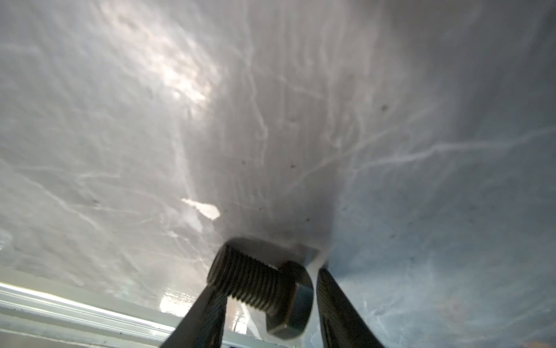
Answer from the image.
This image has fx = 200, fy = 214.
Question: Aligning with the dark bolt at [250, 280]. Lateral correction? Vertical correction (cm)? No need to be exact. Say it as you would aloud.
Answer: left one centimetre, up two centimetres

